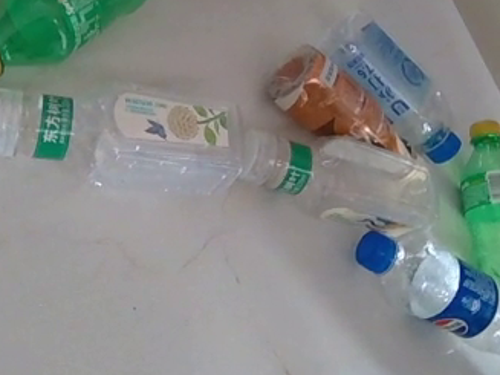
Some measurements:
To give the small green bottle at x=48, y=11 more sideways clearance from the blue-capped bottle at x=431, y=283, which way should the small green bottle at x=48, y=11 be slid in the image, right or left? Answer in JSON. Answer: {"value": "left"}
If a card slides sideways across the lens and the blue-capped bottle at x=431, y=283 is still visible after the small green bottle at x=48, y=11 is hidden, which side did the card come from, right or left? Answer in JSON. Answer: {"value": "left"}
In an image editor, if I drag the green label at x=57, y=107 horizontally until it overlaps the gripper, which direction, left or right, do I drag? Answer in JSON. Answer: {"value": "right"}
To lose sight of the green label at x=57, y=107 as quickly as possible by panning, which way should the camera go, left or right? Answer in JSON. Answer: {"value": "right"}
